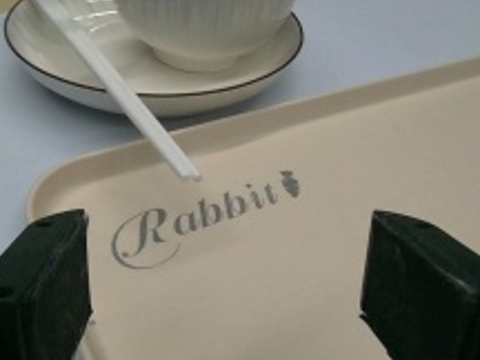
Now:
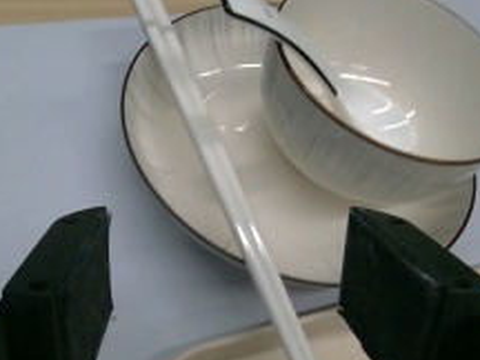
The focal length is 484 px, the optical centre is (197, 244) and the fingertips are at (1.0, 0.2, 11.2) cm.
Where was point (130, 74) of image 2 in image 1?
[11, 15]
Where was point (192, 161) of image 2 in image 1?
[80, 66]
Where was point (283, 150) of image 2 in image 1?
[152, 44]
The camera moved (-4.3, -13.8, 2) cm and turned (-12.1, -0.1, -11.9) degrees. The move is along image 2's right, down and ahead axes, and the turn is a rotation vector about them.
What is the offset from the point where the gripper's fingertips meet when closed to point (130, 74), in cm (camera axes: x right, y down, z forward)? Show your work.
Match in image 1: (11, 15)
Lens distortion: small
Corrected for the turn = (11, 15) rotated by (12.1, 0.1, 11.9) degrees = (55, -166)
Shift in y = -166 - 74 = -240 px
Pixels from centre = -166 - 244 = -410 px
Depth = (focal length · move down - pixels from centre · move ahead) / shift = (484 · (-13.8) - (-410) · 2) / (-240) = (-6679.2 - (-820)) / (-240) = -5859.2 / (-240) = 24.4 cm
Right of the camera = (x - centre x) · depth / focal length = (130 - 197) · 24.4 / 484 = -3.4 cm
Down from the camera = (y - centre y) · depth / focal length = (74 - 244) · 24.4 / 484 = -8.6 cm
Offset = (right, down, depth) - fingertips = (-3.4, -8.6, 24.4) - (1.0, 0.2, 11.2) = (-4.4, -8.8, 13.2) cm
If I closed now, would that point be between the fingertips? no
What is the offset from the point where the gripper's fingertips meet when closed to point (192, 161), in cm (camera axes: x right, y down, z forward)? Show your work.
Match in image 1: (80, 66)
Lens distortion: small
Corrected for the turn = (80, 66) rotated by (12.1, 0.1, 11.9) degrees = (123, -85)
Shift in y = -85 - 161 = -246 px
Pixels from centre = -85 - 244 = -329 px
Depth = (focal length · move down - pixels from centre · move ahead) / shift = (484 · (-13.8) - (-329) · 2) / (-246) = (-6679.2 - (-658)) / (-246) = -6021.2 / (-246) = 24.5 cm
Right of the camera = (x - centre x) · depth / focal length = (192 - 197) · 24.5 / 484 = -0.3 cm
Down from the camera = (y - centre y) · depth / focal length = (161 - 244) · 24.5 / 484 = -4.2 cm
Offset = (right, down, depth) - fingertips = (-0.3, -4.2, 24.5) - (1.0, 0.2, 11.2) = (-1.3, -4.4, 13.3) cm
If I closed now, would that point be between the fingertips? no
